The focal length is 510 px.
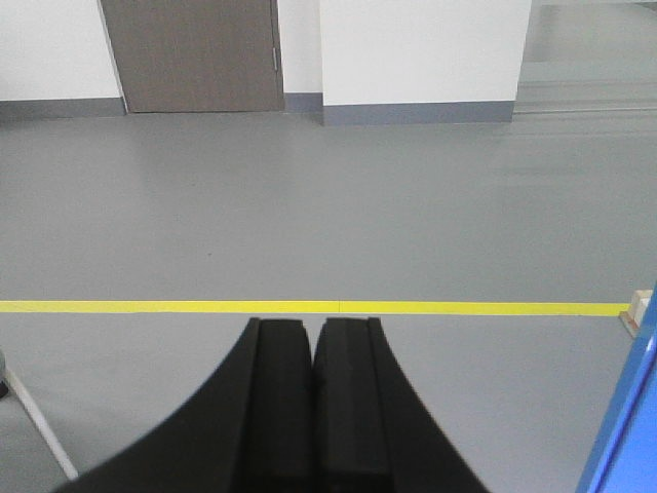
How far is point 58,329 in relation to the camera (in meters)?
1.472

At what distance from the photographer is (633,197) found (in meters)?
1.901

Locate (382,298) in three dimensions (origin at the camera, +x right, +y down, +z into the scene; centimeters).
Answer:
(19.6, 21.5, 149.8)

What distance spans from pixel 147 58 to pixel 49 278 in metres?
1.591

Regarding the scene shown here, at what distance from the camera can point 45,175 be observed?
236.8 cm

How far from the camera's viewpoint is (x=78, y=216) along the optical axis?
2021 millimetres

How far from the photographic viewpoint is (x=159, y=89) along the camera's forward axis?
291.8cm

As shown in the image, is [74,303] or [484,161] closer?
[74,303]

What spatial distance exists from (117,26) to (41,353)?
198.3 centimetres

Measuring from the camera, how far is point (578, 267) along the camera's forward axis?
1568 millimetres

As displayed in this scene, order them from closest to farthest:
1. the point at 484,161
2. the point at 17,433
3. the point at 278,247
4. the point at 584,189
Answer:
the point at 17,433
the point at 278,247
the point at 584,189
the point at 484,161

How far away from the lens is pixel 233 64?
2.802m

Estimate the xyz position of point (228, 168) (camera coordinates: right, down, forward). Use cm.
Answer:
(-40.1, -26.0, 231.8)

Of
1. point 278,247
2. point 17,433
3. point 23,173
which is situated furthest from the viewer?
point 23,173

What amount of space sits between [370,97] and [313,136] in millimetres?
353

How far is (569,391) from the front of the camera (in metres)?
1.181

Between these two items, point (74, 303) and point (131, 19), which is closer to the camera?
point (74, 303)

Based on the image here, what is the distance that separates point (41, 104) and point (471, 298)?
2.742 m

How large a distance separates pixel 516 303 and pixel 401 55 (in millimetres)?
1479

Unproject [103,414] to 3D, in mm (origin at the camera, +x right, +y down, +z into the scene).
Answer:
(-504, 447, 1211)

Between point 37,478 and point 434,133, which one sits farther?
point 434,133

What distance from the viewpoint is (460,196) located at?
6.500 feet

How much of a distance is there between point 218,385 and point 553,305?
4.951 ft
